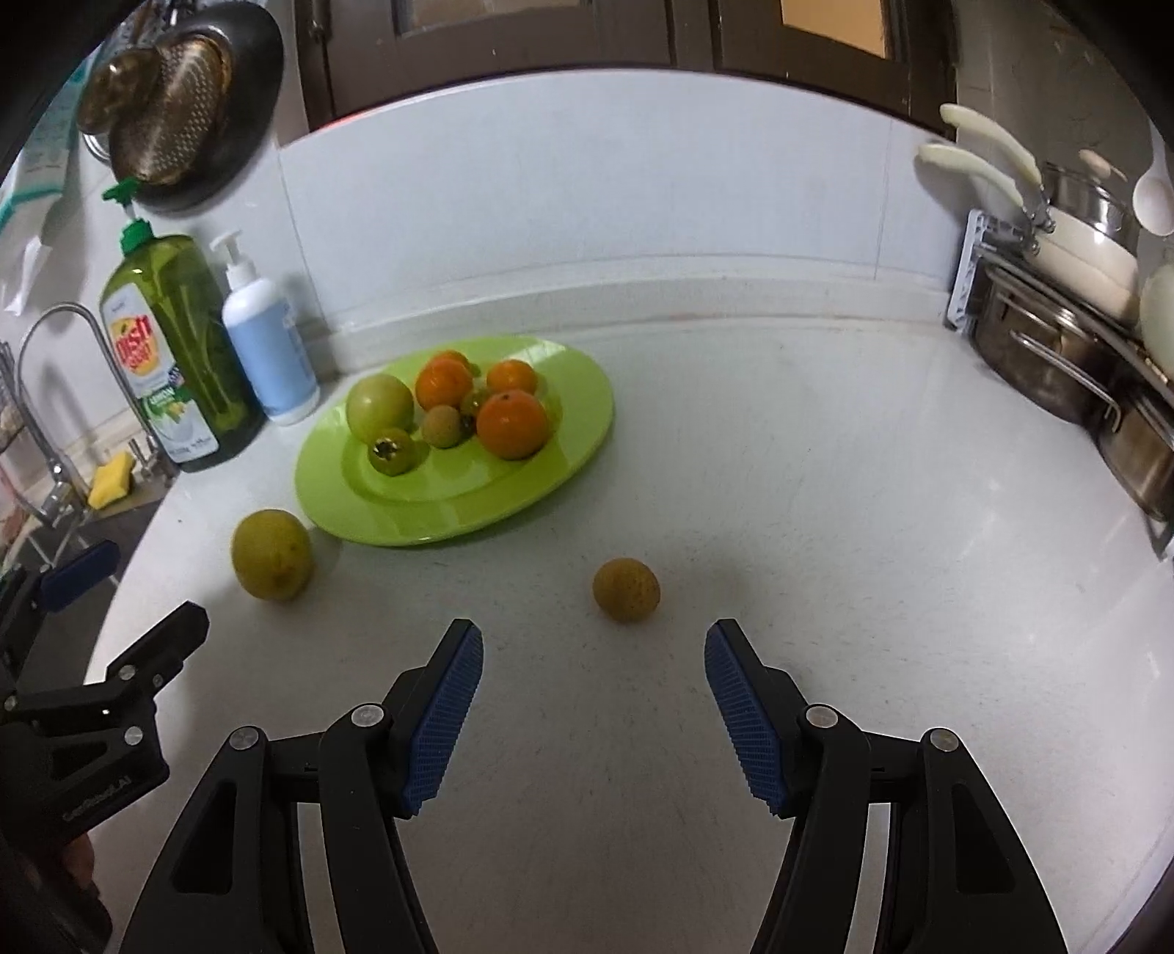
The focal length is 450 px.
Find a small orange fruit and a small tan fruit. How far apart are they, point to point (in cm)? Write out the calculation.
Small orange fruit: at (511, 422), depth ≈ 24.6 cm
Small tan fruit: at (625, 588), depth ≈ 17.9 cm
Offset across the image ≈ 9.8 cm
Depth offset = 24.6 - 17.9 = 6.7 cm
Straight-line distance = √(offset across the image² + depth offset²) = √(9.8² + 6.7²) = 11.9 cm
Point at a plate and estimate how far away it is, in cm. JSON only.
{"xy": [458, 492], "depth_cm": 25.1}
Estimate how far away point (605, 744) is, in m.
0.154
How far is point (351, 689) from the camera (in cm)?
17.2
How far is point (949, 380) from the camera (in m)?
0.327
